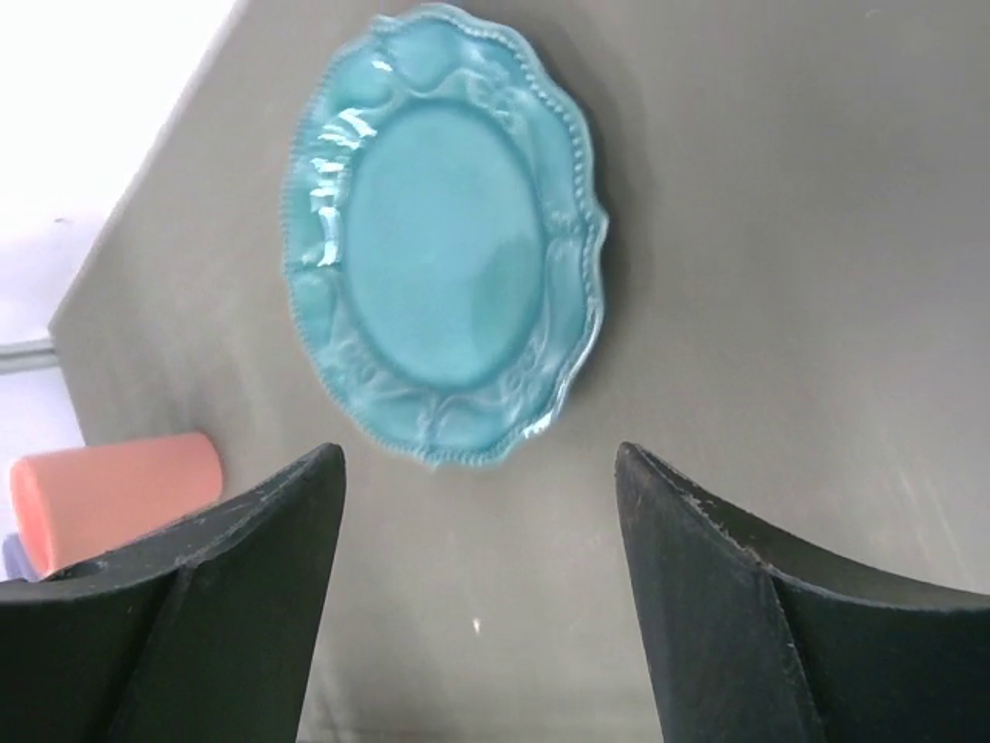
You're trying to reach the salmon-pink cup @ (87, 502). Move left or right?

Easy: left.

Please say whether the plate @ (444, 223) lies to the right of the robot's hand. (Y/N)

N

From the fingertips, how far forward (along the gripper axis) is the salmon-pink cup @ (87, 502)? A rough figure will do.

0.12 metres or so.

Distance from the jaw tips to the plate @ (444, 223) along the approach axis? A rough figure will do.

0.16 metres along the approach axis.

